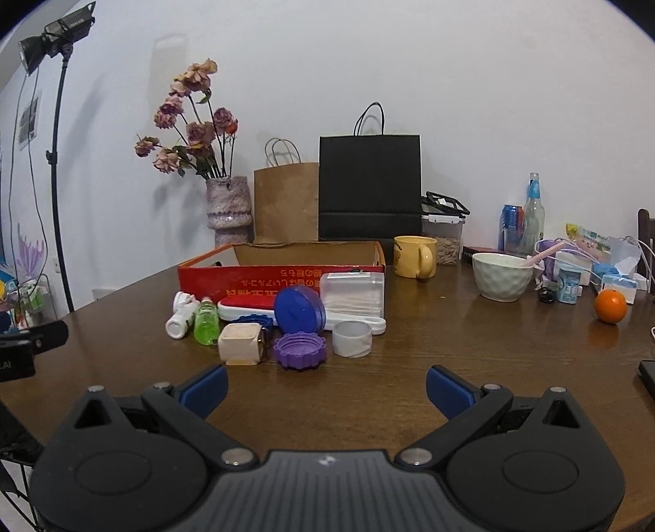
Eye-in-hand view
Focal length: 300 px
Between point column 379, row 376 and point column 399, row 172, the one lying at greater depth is point column 399, row 172.
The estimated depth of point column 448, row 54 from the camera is 61.9 centimetres.
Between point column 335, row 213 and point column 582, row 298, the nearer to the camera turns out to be point column 582, row 298.
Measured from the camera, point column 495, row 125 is 66.4 centimetres away.
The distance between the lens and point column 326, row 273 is 41.2 centimetres.
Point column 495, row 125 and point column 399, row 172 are 35.2 centimetres apart.
